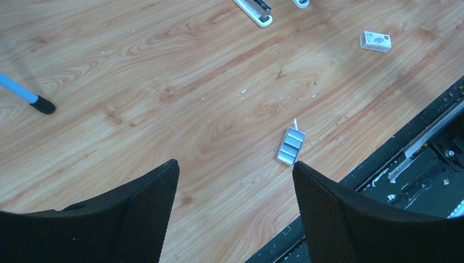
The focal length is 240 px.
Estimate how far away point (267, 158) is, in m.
0.37
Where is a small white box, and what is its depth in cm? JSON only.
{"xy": [374, 41], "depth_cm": 45.2}
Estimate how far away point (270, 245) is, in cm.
33.8
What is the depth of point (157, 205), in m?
0.11
